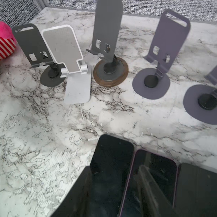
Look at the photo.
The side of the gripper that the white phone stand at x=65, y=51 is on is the left.
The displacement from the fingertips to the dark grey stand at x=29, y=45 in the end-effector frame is 18.7 cm left, 7.5 cm up and 24.2 cm forward.
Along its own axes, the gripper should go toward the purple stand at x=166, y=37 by 9.3 cm right and 8.9 cm up.
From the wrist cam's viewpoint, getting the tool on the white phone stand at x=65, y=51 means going up.
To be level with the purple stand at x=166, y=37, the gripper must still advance 16.9 cm.
